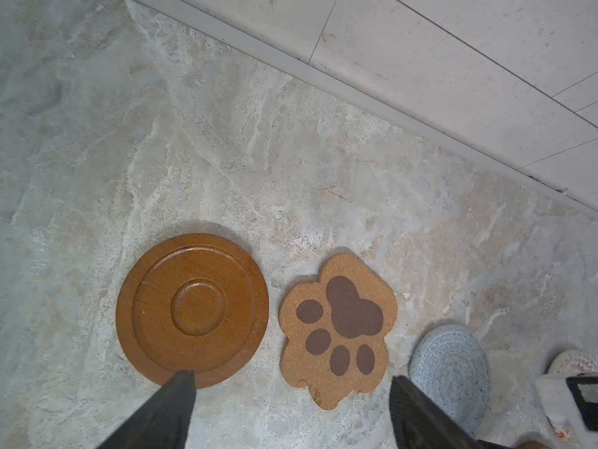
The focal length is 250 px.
Q: Check whether the brown disc at x=193, y=311 lies at a greater depth than the surface at x=355, y=298. Answer yes or no.
A: No.
Q: Give the depth of the surface at x=204, y=191 relative to the camera. (Unit: cm)
A: 21.3 centimetres from the camera.
Q: Could you figure out which of the surface at x=480, y=15 and the surface at x=80, y=198 is farther away?
A: The surface at x=480, y=15 is more distant.
Q: depth from camera for the surface at x=266, y=272
(Unit: cm)
A: Depth: 22.0 centimetres.
Q: Looking at this photo, what's the depth of the surface at x=256, y=103, in cm?
A: Its depth is about 24.0 centimetres.
Q: Please tell me the depth of the surface at x=271, y=126 as seen from the camera. (Unit: cm)
A: Depth: 24.1 centimetres.
